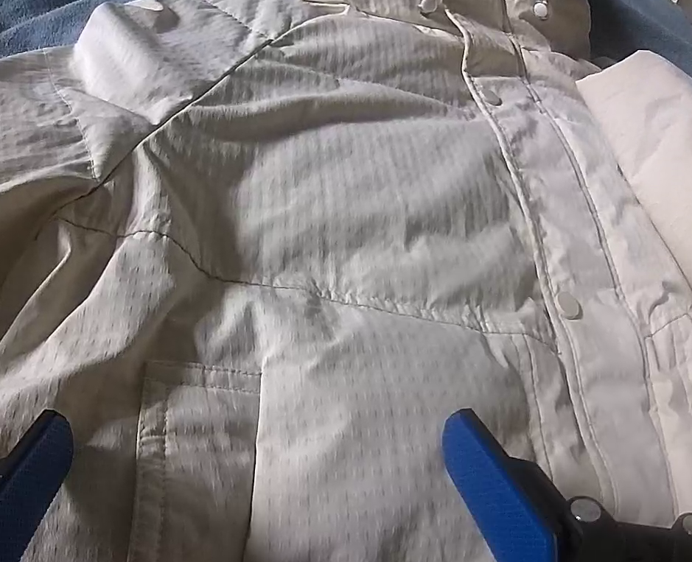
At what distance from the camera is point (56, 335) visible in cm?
11.6

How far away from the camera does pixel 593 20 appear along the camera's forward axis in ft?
1.373

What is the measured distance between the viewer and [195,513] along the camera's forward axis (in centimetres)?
11.0

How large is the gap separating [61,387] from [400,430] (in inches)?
4.09

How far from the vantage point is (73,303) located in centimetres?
12.6

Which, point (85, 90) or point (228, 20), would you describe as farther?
point (228, 20)

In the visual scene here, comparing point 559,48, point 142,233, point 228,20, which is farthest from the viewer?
point 559,48

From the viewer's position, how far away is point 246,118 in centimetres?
20.6

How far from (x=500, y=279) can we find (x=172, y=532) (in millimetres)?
169

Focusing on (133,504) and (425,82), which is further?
(425,82)

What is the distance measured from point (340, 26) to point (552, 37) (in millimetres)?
183

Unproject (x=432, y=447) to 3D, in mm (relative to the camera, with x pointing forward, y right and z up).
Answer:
(139, 29, -53)

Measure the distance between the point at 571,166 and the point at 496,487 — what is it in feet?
0.760

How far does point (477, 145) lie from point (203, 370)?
0.192 m

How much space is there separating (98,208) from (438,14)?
0.274 m

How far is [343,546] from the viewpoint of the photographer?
0.116 metres

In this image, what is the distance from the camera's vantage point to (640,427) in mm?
175

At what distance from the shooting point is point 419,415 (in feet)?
0.477

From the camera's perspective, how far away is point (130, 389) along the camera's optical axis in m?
0.120

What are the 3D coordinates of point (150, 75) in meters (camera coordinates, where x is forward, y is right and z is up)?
(0.195, -0.093, 0.104)

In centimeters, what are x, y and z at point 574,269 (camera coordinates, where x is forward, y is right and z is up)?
(22.1, 12.2, 0.6)

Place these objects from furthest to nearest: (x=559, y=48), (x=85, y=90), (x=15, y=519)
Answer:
(x=559, y=48) > (x=85, y=90) > (x=15, y=519)

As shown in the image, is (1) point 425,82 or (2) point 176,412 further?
(1) point 425,82
